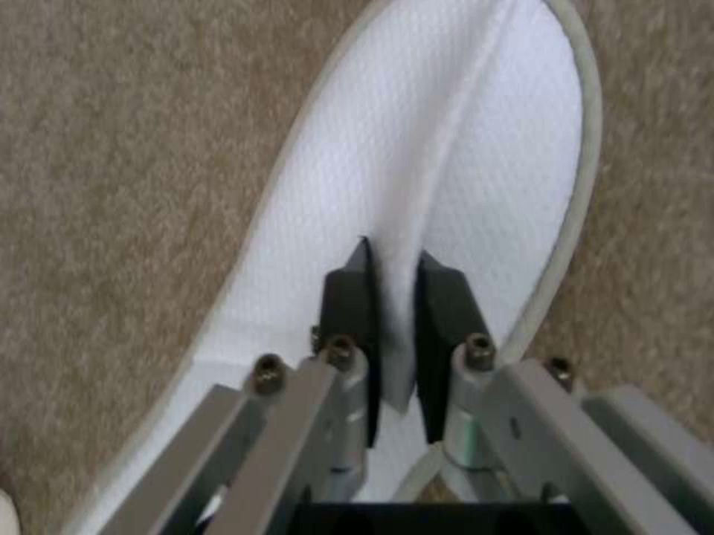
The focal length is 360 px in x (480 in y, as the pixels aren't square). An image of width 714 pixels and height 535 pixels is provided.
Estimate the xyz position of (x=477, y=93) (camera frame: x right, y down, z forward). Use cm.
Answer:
(4.3, -4.7, 13.1)

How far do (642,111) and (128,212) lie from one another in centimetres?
25.2

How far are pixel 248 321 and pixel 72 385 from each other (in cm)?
11.5

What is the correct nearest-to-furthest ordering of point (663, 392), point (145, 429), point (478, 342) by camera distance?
1. point (478, 342)
2. point (663, 392)
3. point (145, 429)

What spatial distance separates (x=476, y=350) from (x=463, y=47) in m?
0.091

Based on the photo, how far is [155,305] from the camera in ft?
0.613

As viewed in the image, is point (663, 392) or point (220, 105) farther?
point (220, 105)

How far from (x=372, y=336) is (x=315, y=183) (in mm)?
73

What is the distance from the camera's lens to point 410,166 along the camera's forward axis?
0.131 metres

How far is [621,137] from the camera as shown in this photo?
148mm

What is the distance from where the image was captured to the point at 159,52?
0.714ft

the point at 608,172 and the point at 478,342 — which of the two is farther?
the point at 608,172

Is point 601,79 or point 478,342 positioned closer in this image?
point 478,342

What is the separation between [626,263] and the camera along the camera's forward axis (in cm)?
13.9

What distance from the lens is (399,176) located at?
0.437 ft

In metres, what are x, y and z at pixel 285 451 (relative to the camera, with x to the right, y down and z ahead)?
(-0.012, 0.023, 0.060)

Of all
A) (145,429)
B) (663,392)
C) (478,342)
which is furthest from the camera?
(145,429)

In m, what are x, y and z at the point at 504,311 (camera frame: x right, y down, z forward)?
(0.054, 0.013, 0.133)

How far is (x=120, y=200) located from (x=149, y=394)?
0.085m

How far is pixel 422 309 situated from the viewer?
0.106 metres

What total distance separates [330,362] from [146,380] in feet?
0.467

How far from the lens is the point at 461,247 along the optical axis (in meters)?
0.134

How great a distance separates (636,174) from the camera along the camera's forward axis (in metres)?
0.145
